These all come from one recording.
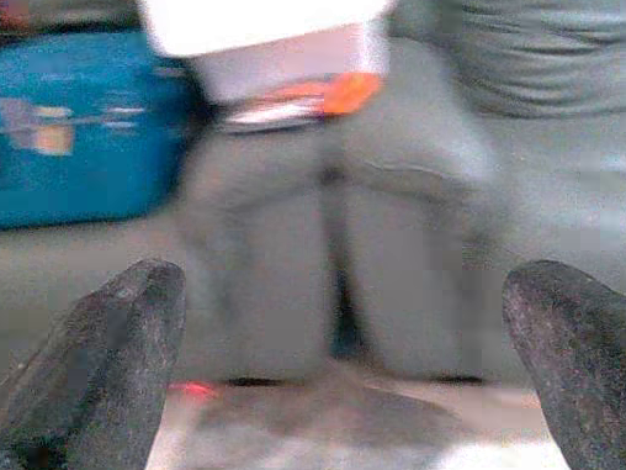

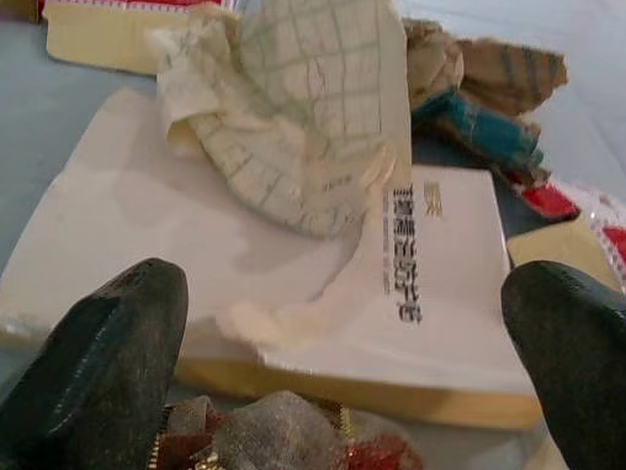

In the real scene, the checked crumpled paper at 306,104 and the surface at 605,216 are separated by 11cm, point to point.
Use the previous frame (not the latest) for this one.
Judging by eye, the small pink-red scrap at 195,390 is 104cm from the camera.
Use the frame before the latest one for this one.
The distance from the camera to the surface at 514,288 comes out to 10cm.
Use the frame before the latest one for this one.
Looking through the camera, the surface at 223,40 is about 78cm away.
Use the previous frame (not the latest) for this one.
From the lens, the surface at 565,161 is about 86cm away.
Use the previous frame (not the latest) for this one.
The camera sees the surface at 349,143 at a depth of 70cm.
